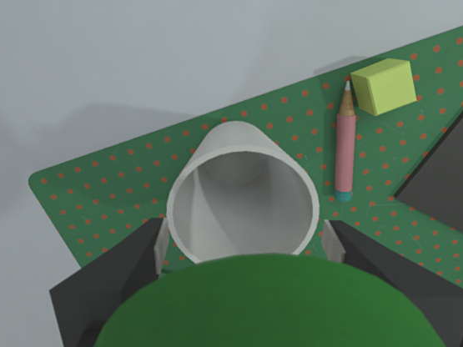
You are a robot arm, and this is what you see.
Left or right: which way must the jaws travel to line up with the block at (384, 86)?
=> Right.
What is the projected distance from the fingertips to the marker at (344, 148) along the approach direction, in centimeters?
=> Approx. 8.6 cm.
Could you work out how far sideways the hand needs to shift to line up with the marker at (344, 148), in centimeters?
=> 7.5 cm to the right.
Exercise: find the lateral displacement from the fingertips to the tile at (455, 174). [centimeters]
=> 16.2 cm to the right.
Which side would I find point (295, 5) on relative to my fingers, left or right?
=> Right.
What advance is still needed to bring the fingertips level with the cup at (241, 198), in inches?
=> Approx. 3.0 in.
